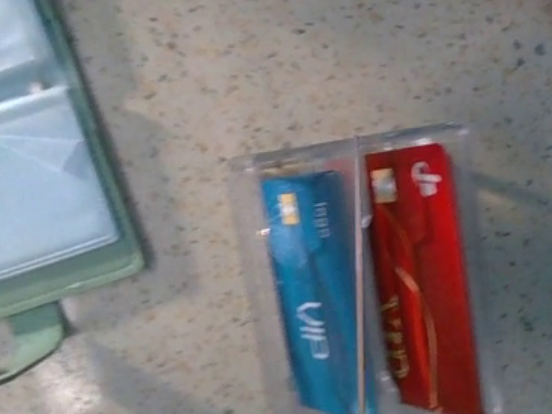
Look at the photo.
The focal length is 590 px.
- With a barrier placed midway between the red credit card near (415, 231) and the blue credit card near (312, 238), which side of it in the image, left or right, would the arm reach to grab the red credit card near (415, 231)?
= right
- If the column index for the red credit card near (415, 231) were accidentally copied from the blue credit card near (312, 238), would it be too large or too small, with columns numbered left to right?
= too small
